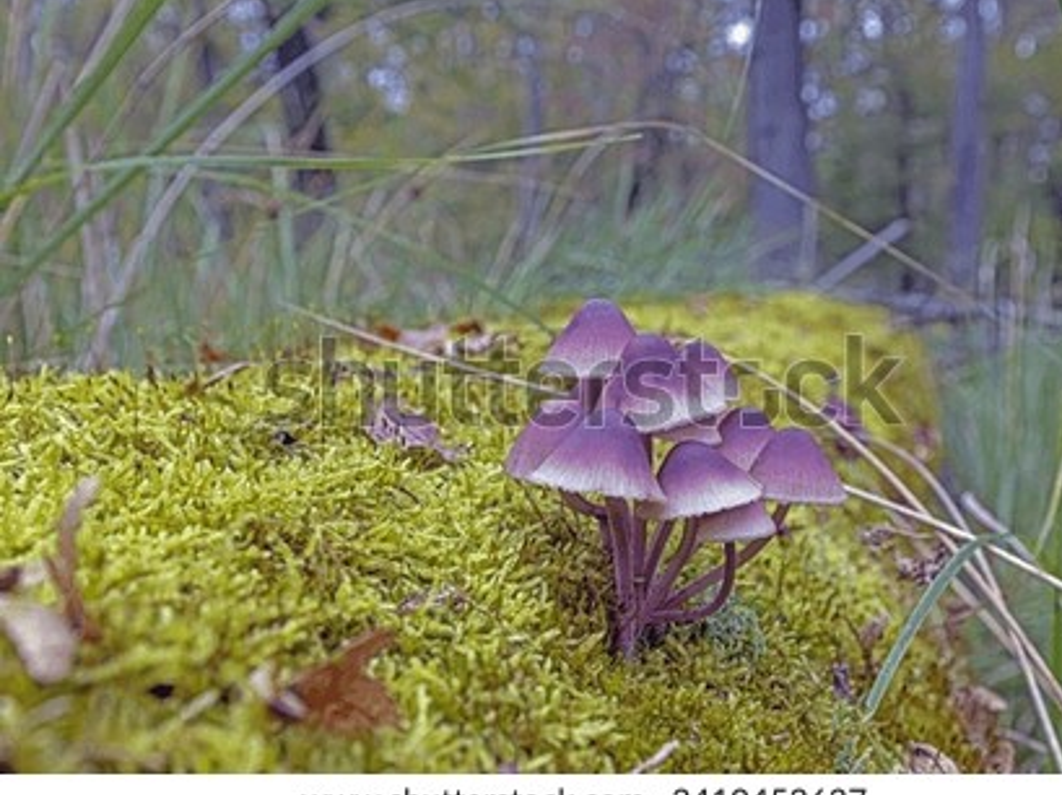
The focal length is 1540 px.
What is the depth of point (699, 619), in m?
0.406
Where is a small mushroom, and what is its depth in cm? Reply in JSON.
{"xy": [616, 484], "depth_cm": 35.3}
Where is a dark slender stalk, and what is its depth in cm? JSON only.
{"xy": [621, 578], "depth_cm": 38.8}
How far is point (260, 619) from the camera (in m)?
0.327
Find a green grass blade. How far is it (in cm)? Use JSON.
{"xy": [920, 622], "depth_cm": 36.8}
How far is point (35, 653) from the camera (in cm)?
29.8
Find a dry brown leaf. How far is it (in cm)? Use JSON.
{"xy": [71, 559], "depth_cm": 31.1}
